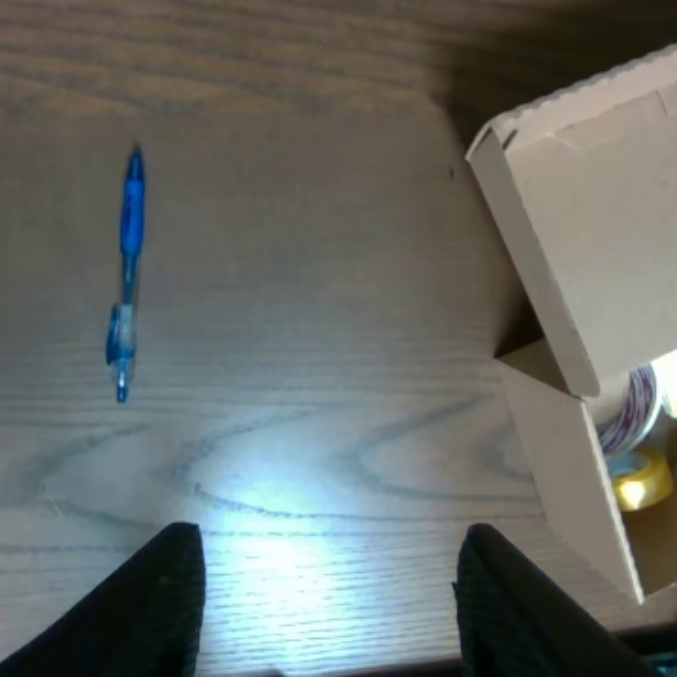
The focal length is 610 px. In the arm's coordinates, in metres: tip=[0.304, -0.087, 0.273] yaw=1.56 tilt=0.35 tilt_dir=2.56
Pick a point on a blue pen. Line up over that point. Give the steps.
Blue pen: pixel (123, 345)
Where the gripper would land: (231, 320)
Error right in the image ~ -0.063 m
Error up in the image ~ -0.014 m
Image right, in the arm's axes = (cos(yaw), sin(yaw)) = (cos(1.56), sin(1.56)) = (0.011, 1.000)
Image up, in the arm's axes = (-sin(yaw), cos(yaw)) = (-1.000, 0.011)
Move = error right * image right + error up * image up = -0.063 * (0.011, 1.000) + (-0.014) * (-1.000, 0.011) = (0.013, -0.063) m
Goal = tip + move = (0.304, -0.087) + (0.013, -0.063) = (0.317, -0.150) m
Distance to move = sqrt(0.013**2 + (-0.063)**2) = 0.064 m
Already lined up (within 0.02 m)? 0.064 >= 0.02, so no
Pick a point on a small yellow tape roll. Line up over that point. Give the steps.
Small yellow tape roll: pixel (645, 486)
Where the gripper would land: (231, 320)
Error right in the image ~ 0.257 m
Error up in the image ~ -0.102 m
Image right, in the arm's axes = (cos(yaw), sin(yaw)) = (cos(1.56), sin(1.56)) = (0.011, 1.000)
Image up, in the arm's axes = (-sin(yaw), cos(yaw)) = (-1.000, 0.011)
Move = error right * image right + error up * image up = 0.257 * (0.011, 1.000) + (-0.102) * (-1.000, 0.011) = (0.105, 0.256) m
Goal = tip + move = (0.304, -0.087) + (0.105, 0.256) = (0.409, 0.169) m
Distance to move = sqrt(0.105**2 + 0.256**2) = 0.277 m
Already lined up (within 0.02 m)? 0.277 >= 0.02, so no
